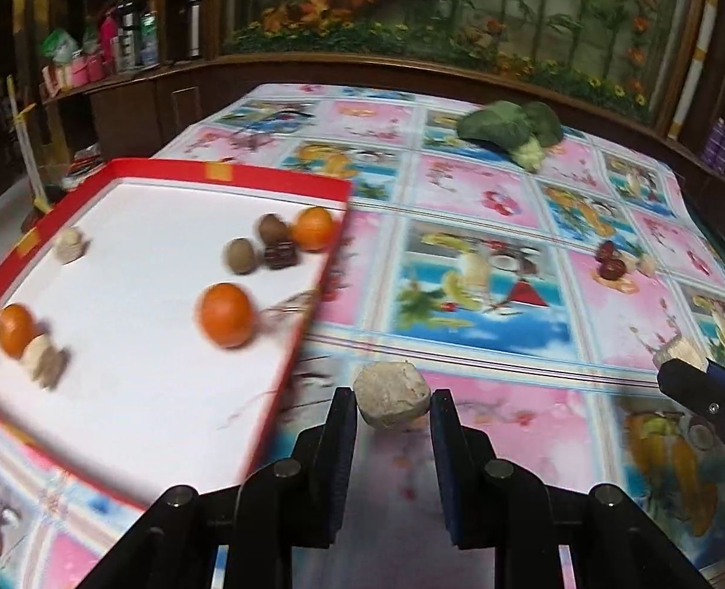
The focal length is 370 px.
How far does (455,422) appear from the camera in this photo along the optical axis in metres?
0.096

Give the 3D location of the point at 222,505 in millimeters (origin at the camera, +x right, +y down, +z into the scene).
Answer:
(-34, 49, 72)

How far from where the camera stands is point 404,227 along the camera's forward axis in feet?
0.950

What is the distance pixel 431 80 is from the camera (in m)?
1.063

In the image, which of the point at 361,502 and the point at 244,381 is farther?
the point at 244,381

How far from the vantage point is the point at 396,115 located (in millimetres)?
485

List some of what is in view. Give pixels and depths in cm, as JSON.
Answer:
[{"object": "red-rimmed white tray", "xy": [130, 378], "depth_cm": 16.7}, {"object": "round beige chunk", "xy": [390, 394], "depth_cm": 11.8}]

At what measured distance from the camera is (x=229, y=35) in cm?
109.8

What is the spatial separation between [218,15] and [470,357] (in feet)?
4.861

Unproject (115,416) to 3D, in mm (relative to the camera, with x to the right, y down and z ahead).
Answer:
(-129, 61, 150)

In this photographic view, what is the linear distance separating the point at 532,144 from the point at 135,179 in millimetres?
447

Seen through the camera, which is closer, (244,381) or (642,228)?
(244,381)

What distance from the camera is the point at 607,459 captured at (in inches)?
5.99

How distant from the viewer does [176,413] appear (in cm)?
15.8

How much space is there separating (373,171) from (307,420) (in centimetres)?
26.8

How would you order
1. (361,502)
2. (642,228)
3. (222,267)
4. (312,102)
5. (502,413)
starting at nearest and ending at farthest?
1. (361,502)
2. (502,413)
3. (222,267)
4. (642,228)
5. (312,102)

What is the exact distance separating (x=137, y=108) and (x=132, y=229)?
1.313 m

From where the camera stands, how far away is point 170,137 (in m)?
1.239
